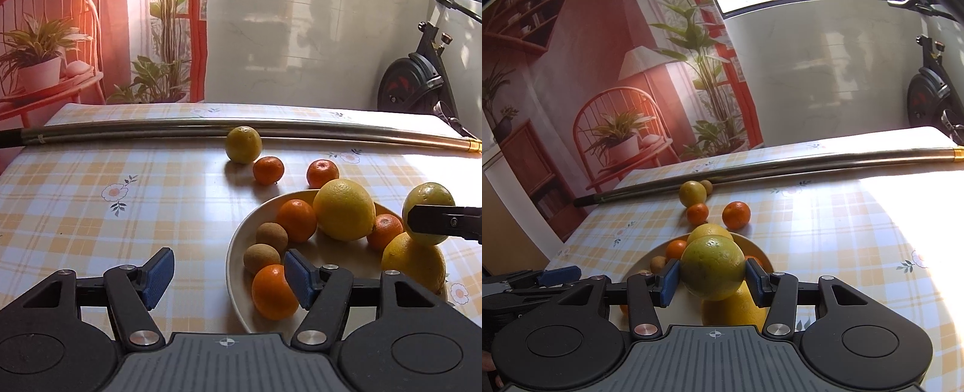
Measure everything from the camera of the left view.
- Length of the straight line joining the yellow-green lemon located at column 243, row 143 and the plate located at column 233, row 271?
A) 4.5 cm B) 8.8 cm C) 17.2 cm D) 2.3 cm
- C) 17.2 cm
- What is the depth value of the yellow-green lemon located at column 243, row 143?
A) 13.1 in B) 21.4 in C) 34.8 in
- A) 13.1 in
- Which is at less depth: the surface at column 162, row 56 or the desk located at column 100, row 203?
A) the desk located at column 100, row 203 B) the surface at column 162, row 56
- A) the desk located at column 100, row 203
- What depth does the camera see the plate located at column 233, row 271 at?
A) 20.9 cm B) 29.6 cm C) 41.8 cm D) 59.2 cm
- A) 20.9 cm
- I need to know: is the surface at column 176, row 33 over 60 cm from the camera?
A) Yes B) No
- A) Yes
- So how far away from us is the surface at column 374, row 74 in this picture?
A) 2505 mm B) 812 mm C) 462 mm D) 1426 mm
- D) 1426 mm
